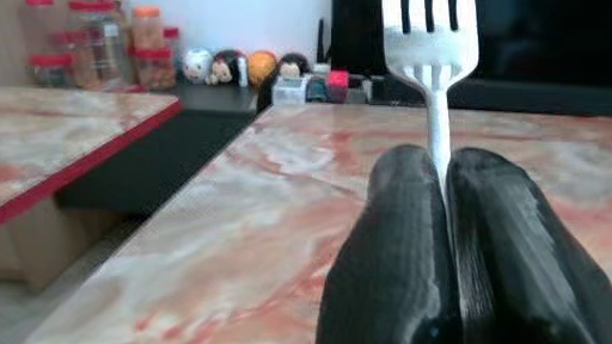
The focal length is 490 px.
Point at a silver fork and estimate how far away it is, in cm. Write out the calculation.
Position in the image: (429, 61)
Opposite edges: (385, 50), (477, 46)
Apparent size = sqrt((477 - 385)^2 + (50 - 46)^2) = 92 px
Physical size: about 2.2 cm
Distance = focal length * physical size / apparent size = 490 * 2.2 / 92 = 11.7 cm
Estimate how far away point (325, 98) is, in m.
1.339
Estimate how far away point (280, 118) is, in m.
0.731
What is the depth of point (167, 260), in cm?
36.7
